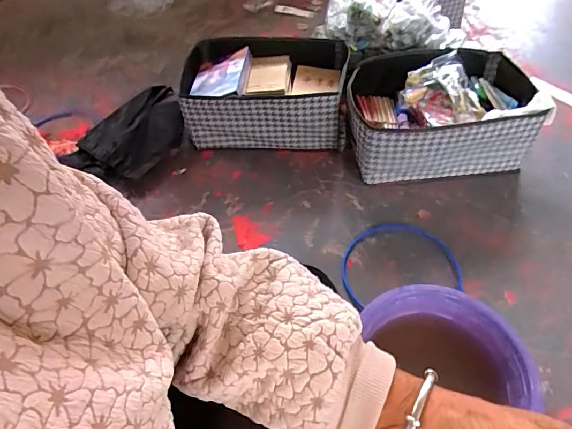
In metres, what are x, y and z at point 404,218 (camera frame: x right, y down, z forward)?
(0.297, 0.011, 1.039)

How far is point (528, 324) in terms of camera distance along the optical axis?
32.51 inches

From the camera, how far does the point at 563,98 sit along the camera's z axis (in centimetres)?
129.9

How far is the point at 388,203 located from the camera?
105.8 centimetres

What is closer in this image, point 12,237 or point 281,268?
point 12,237

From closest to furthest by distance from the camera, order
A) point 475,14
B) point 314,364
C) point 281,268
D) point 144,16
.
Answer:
point 314,364 → point 281,268 → point 144,16 → point 475,14

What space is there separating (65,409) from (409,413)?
7.78 inches

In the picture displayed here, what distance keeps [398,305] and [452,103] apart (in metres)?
0.598

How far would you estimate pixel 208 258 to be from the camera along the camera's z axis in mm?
299

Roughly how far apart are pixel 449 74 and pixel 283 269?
972 millimetres

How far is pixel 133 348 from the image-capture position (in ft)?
0.738

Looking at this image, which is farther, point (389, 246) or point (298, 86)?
point (298, 86)

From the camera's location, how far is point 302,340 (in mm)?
267

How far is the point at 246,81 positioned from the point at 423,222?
1.997ft

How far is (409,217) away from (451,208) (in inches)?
4.45

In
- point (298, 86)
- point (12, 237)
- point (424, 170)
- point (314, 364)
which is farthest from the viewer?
point (298, 86)

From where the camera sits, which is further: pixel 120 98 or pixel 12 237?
pixel 120 98

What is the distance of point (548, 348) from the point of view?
0.789m

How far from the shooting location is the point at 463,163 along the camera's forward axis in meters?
1.071

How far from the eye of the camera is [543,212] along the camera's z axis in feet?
3.423

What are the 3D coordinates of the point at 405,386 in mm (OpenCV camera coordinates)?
(77, 111, 268)

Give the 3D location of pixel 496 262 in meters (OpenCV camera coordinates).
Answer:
(0.483, 0.109, 0.953)

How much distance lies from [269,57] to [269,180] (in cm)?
41.5
